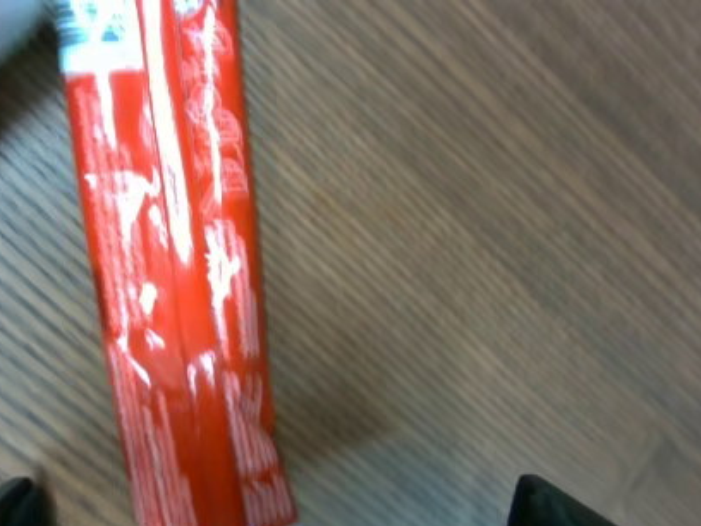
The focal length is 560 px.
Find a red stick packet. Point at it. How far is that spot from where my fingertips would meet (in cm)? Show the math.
Where the fingertips would meet: pixel (272, 508), depth ≈ 9.5 cm
Red stick packet: pixel (152, 71), depth ≈ 9.3 cm
Ahead = object depth - fingertip depth = 9.3 - 9.5 = -0.2 cm
Right of the fingertips ≈ -2.0 cm
Down from the fingertips ≈ -7.4 cm
Total distance = √(ahead² + right² + down²) = √((-0.2)² + (-2.0)² + (-7.4)²) = 7.7 cm
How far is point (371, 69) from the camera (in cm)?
11.2
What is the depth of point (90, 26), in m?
0.092
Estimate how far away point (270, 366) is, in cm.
10.9
